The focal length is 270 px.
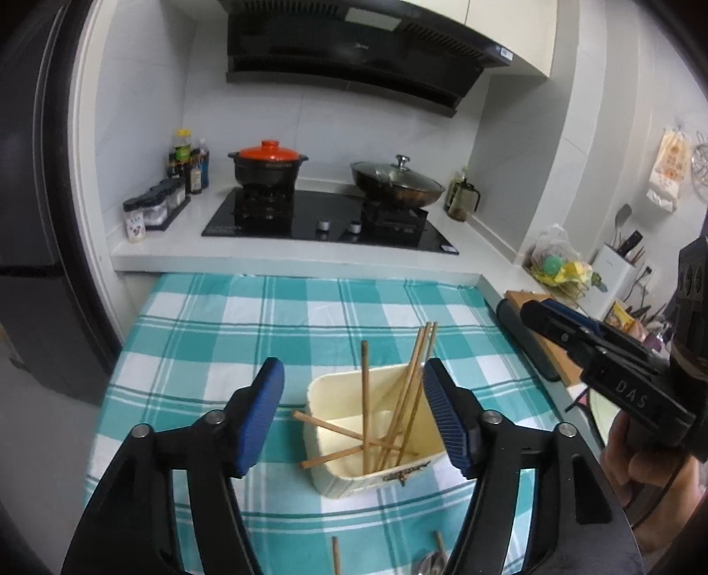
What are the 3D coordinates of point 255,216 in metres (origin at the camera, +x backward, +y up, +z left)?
(-0.744, 0.222, 0.281)

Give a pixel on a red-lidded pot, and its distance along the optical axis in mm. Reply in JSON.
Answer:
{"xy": [267, 166], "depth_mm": 682}

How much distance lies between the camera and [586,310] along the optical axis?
0.701 m

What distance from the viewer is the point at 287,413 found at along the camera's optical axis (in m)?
0.378

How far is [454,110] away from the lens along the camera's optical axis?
2.823 feet

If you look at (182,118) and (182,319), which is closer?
(182,319)

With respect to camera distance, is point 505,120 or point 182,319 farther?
point 505,120

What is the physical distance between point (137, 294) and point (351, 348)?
1.997 feet

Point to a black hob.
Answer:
(327,220)

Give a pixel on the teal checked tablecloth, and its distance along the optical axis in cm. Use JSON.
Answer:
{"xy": [221, 335], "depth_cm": 46.6}

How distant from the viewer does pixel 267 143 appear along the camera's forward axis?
0.702 metres

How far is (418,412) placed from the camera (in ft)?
1.137

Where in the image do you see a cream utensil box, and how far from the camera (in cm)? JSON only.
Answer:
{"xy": [336, 479], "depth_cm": 21.9}

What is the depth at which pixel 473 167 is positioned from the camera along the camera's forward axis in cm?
106.9

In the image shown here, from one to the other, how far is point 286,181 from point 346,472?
2.472 ft

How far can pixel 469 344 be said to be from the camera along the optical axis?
57.1 cm

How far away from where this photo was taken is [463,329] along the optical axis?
2.009 feet

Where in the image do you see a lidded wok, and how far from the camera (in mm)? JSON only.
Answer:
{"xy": [395, 181], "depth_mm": 740}

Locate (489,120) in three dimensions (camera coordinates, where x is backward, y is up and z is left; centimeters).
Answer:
(-91.5, 76.1, -60.5)

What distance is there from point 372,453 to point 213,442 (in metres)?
0.340

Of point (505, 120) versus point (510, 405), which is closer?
point (510, 405)

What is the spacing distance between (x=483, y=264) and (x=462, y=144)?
64.1 centimetres
